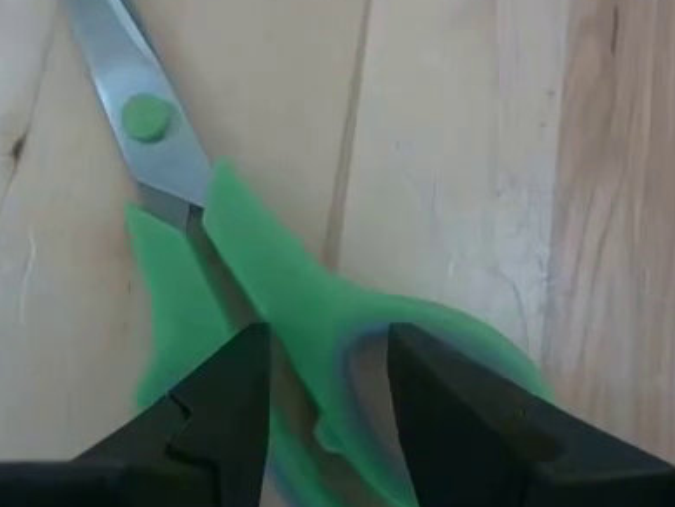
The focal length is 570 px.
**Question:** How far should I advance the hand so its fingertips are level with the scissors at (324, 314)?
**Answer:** 0.009 m

